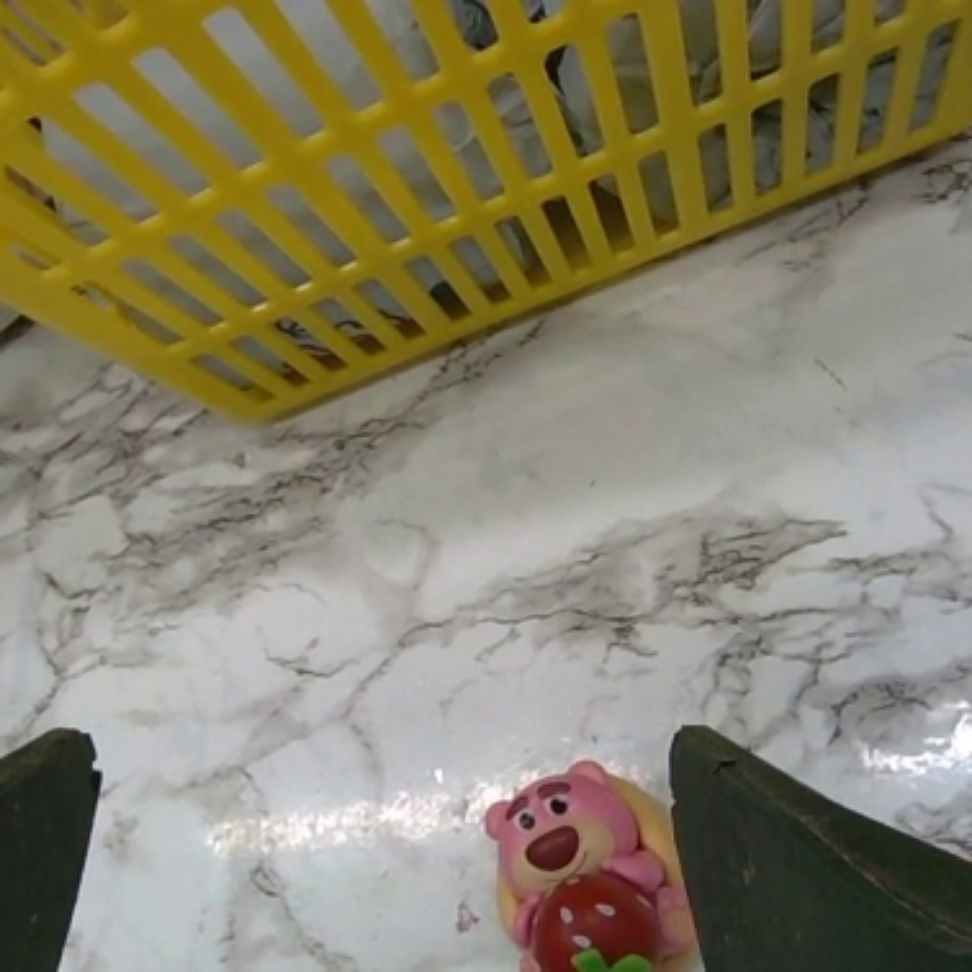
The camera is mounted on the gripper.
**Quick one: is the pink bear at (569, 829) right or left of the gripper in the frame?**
Right

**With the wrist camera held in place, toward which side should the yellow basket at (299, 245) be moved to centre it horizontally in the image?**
Right

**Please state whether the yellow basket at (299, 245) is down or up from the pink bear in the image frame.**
Up

